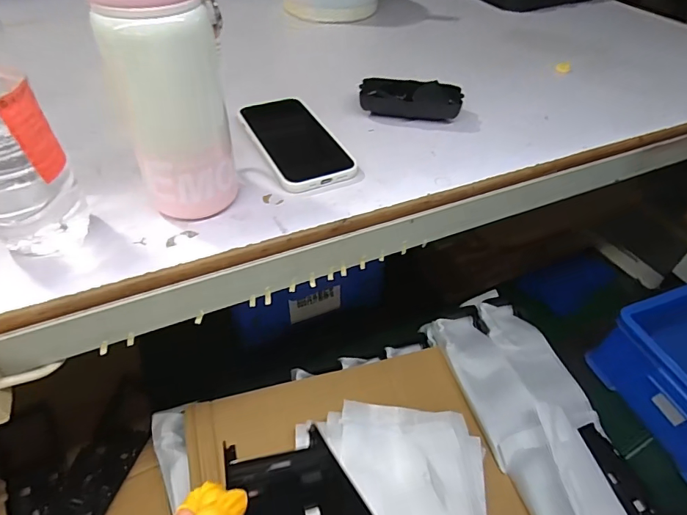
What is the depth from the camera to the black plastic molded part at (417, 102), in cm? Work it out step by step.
Edge pixels: (359, 96), (462, 102)
True size across the line of sight ~ 11.5 cm
Size in pixels = sqrt((462 - 359)**2 + (102 - 96)**2) = 103 px
Focal length ~ 440 px
Depth = focal length * true size / size in pixels = 440 * 11.5 / 103 = 49.1 cm
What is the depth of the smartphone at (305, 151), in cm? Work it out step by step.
Edge pixels: (240, 109), (355, 176)
True size across the line of sight ~ 13.2 cm
Size in pixels = sqrt((355 - 240)**2 + (176 - 109)**2) = 133 px
Depth = focal length * true size / size in pixels = 440 * 13.2 / 133 = 43.7 cm
